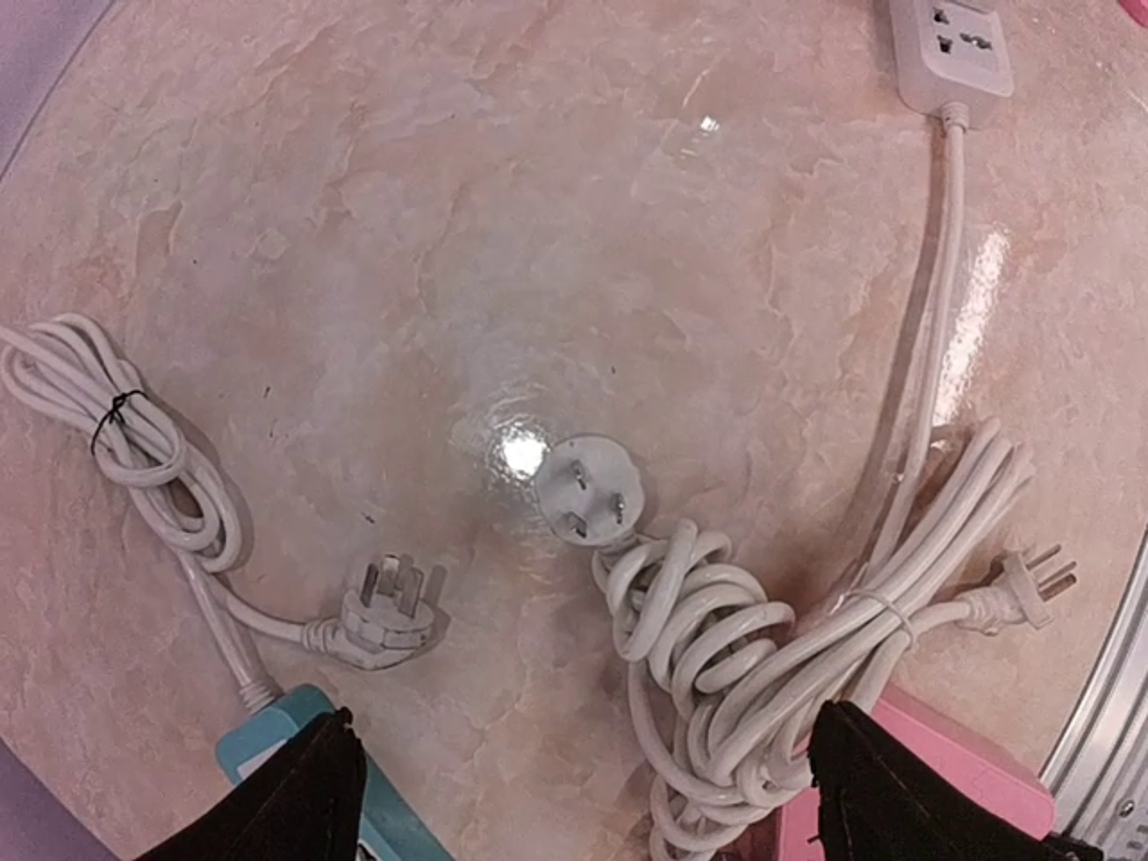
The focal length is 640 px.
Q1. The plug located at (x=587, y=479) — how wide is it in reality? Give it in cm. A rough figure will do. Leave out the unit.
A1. 3

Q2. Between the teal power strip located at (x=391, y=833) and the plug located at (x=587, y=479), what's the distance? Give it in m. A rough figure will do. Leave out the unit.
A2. 0.17

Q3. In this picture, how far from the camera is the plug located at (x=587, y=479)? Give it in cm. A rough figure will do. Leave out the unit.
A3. 20

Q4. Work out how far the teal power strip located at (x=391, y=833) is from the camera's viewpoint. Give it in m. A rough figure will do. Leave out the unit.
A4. 0.21

